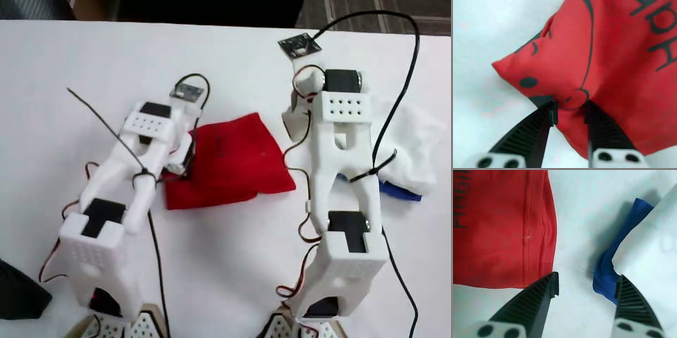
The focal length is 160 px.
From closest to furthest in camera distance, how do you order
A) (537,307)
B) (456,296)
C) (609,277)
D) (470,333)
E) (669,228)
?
(470,333)
(537,307)
(669,228)
(609,277)
(456,296)

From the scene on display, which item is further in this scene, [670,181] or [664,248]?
[670,181]

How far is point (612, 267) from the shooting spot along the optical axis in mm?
184

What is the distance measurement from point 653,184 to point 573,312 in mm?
195

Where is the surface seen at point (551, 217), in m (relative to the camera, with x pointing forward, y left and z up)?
(0.191, 0.015, 0.044)

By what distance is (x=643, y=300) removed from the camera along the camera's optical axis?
0.10 metres

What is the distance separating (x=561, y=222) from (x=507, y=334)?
14.9 centimetres

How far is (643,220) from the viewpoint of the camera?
16.6cm

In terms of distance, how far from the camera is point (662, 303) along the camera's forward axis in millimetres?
168

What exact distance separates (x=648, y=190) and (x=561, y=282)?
0.518 ft

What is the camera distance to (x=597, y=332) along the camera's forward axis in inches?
9.45

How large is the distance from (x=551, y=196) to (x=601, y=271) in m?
0.11

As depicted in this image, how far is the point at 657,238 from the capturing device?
0.15 m

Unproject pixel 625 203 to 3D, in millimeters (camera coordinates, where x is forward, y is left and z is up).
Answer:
(195, -74, 62)

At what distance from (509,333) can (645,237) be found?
0.455 feet

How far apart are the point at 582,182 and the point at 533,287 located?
0.454 feet

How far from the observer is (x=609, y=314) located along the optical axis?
233 mm

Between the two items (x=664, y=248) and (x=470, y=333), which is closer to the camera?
(x=470, y=333)

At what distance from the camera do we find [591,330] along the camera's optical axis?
0.783ft

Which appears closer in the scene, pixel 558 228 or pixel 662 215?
pixel 662 215

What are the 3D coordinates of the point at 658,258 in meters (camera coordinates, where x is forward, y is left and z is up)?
(0.153, -0.089, -0.004)

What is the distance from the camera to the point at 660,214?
0.16 m

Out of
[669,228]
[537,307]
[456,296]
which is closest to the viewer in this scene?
[537,307]
